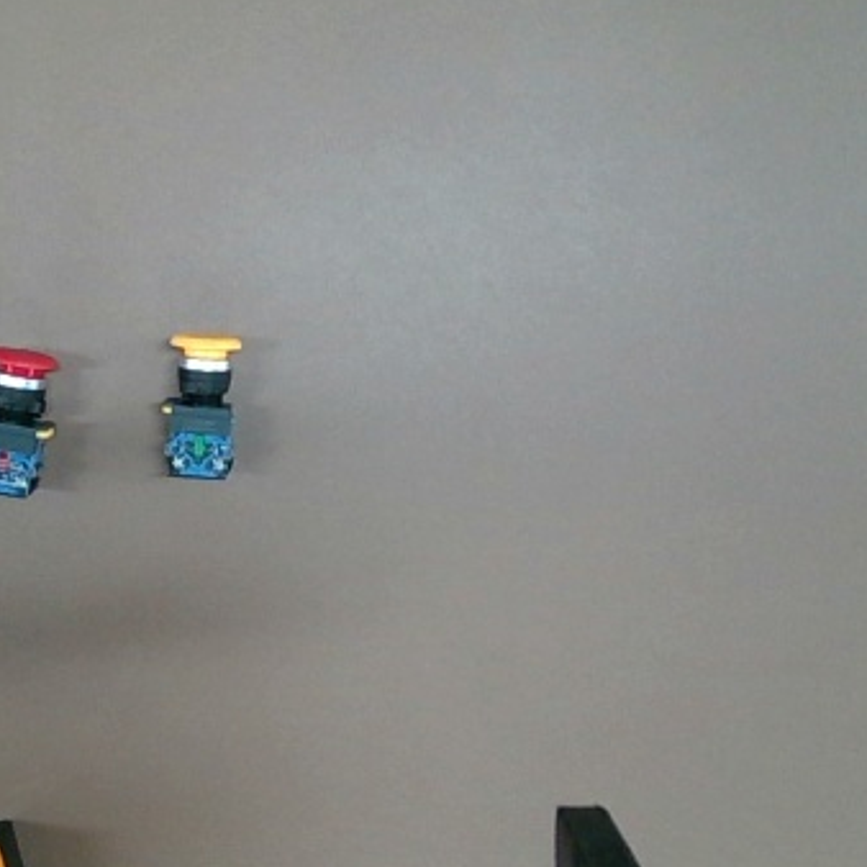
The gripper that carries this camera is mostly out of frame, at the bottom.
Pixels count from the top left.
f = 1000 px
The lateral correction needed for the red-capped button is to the left.
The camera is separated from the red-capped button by 527 millimetres.
